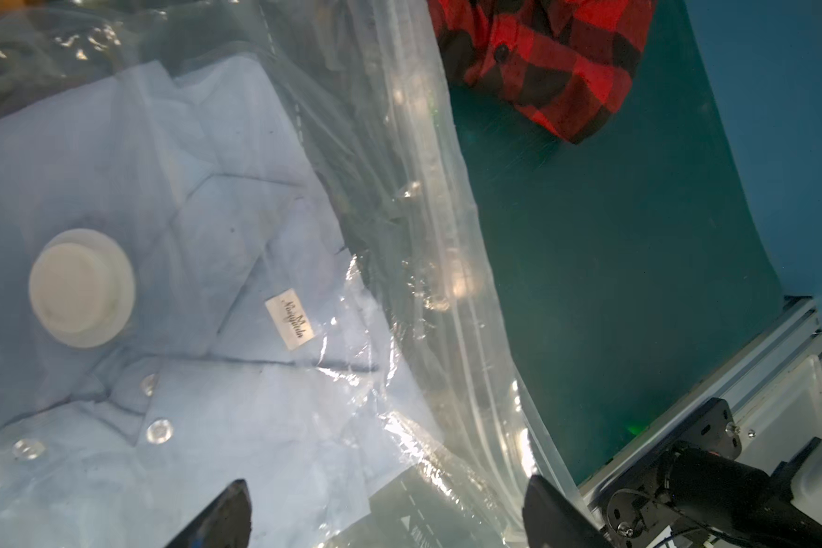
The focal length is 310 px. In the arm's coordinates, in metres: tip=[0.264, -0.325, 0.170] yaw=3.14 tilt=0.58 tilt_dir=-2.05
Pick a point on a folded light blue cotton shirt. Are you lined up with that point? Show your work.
Folded light blue cotton shirt: pixel (235, 413)
Spot straight below the gripper: (340, 374)
Gap right in the image ≈ -0.061 m
Gap up in the image ≈ -0.016 m
Image right, in the arm's axes = (cos(yaw), sin(yaw)) = (cos(3.14), sin(3.14)) = (-1.000, 0.002)
Image up, in the arm's axes = (-sin(yaw), cos(yaw)) = (-0.002, -1.000)
Move = gap right × image right + gap up × image up = -0.061 × (-1.000, 0.002) + (-0.016) × (-0.002, -1.000) = (0.061, 0.016) m
Goal = tip + move = (0.264, -0.325) + (0.061, 0.016) = (0.325, -0.309) m
Distance to move = √(0.061² + 0.016²) = 0.063 m
Lined up (within 0.02 m)? 0.063 ≥ 0.02, so no
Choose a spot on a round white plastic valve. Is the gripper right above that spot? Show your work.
Round white plastic valve: pixel (81, 288)
Spot straight below the gripper: (340, 374)
Gap right in the image ≈ -0.127 m
Gap up in the image ≈ 0.052 m
Image right, in the arm's axes = (cos(yaw), sin(yaw)) = (cos(3.14), sin(3.14)) = (-1.000, 0.002)
Image up, in the arm's axes = (-sin(yaw), cos(yaw)) = (-0.002, -1.000)
Move = gap right × image right + gap up × image up = -0.127 × (-1.000, 0.002) + 0.052 × (-0.002, -1.000) = (0.127, -0.052) m
Goal = tip + move = (0.264, -0.325) + (0.127, -0.052) = (0.391, -0.377) m
Distance to move = √(0.127² + (-0.052)²) = 0.137 m
Lined up (within 0.02 m)? 0.137 ≥ 0.02, so no
